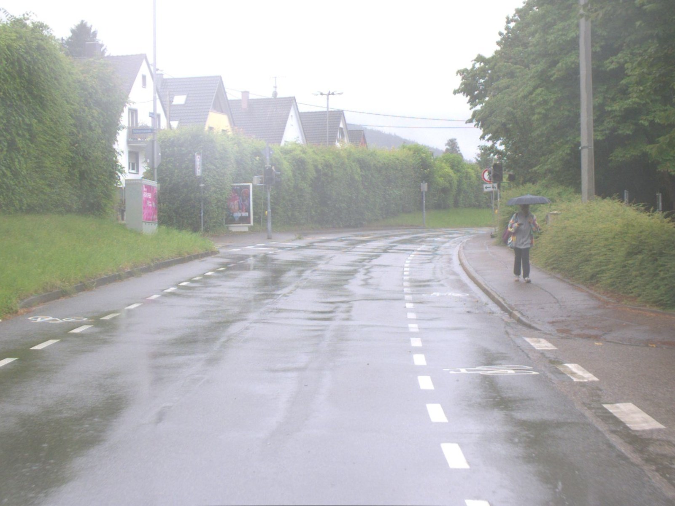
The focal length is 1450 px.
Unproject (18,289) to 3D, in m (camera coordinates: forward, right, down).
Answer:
(20.72, -4.59, 0.53)

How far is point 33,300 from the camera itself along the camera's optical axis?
839 inches

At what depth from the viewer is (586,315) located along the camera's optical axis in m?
20.1

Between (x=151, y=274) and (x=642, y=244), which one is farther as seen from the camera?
(x=151, y=274)

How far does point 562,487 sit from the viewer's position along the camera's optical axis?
27.5 feet

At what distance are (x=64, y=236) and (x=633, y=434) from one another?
22083mm

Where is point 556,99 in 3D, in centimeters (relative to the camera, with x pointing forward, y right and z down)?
(4823, 729, -507)

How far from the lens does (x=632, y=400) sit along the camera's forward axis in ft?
39.9

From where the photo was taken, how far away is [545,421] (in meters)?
11.0

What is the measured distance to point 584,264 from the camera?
2670 centimetres

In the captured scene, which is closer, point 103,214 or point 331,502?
point 331,502

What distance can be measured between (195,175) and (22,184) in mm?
25264

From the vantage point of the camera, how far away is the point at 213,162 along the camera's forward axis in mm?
57934

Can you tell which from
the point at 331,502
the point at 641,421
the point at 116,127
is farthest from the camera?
the point at 116,127

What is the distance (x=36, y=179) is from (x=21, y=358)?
2003cm

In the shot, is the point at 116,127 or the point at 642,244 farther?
the point at 116,127

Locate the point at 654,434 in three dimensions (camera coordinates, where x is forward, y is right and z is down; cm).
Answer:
(1028, 224, 128)

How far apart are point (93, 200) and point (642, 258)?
72.8 feet

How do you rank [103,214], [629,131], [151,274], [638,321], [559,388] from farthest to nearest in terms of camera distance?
[629,131] > [103,214] > [151,274] > [638,321] > [559,388]

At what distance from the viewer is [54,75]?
112ft

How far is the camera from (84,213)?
1512 inches

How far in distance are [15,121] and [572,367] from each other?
20.5 metres

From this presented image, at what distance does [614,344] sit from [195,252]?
21.7 meters
